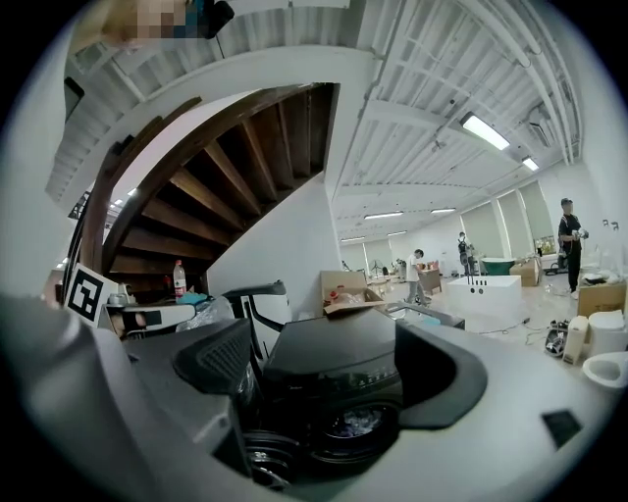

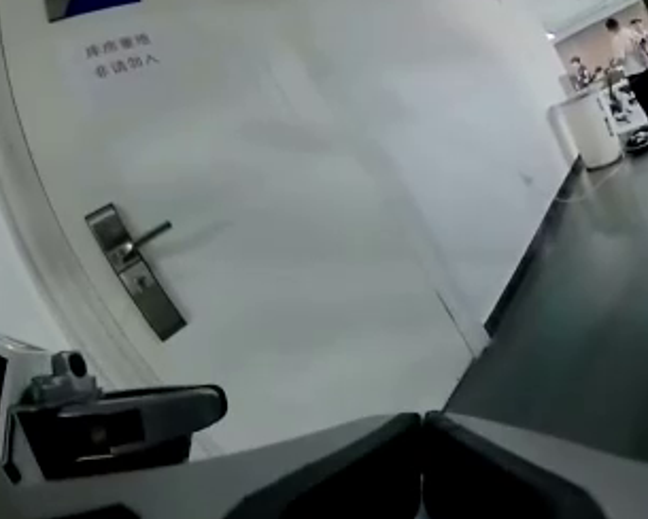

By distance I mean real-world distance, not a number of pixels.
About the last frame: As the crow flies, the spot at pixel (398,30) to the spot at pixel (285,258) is 133 cm.
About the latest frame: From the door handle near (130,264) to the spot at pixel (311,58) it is 91 cm.
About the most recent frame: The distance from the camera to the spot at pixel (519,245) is 158 cm.
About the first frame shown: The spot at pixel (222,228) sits 155 cm from the camera.
